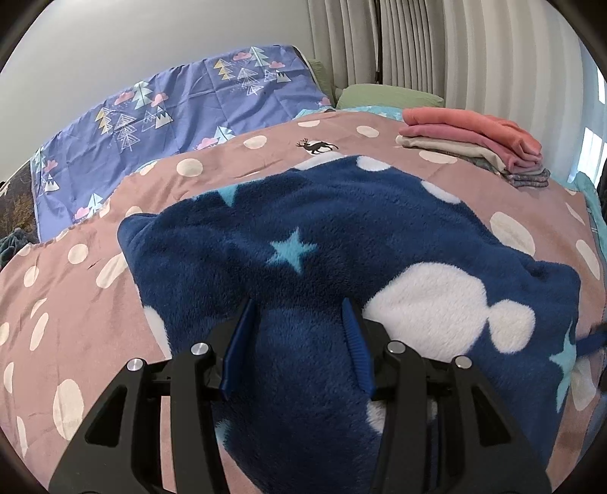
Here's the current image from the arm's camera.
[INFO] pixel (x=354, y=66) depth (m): 1.049
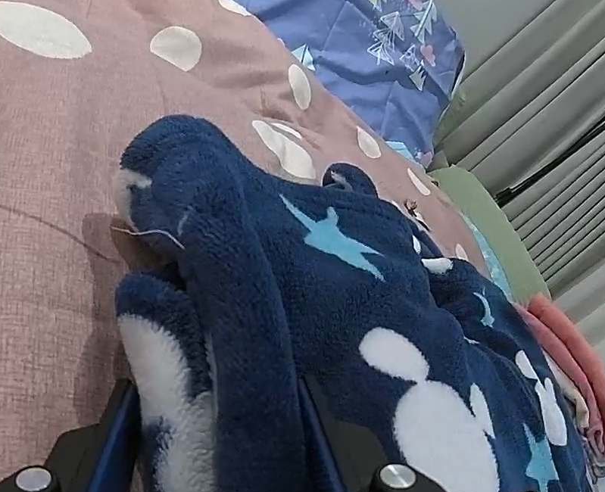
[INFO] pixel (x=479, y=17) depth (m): 1.513
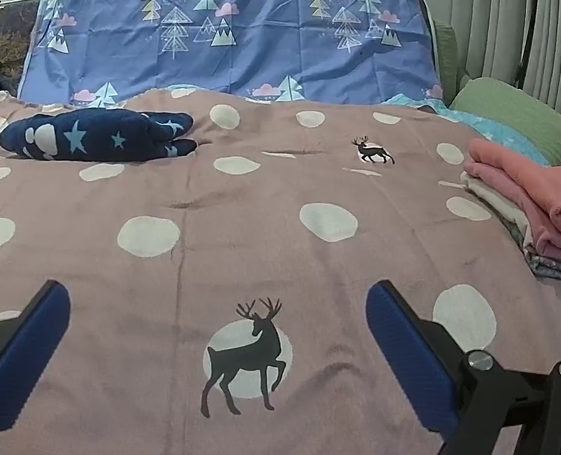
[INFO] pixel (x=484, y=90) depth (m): 1.086
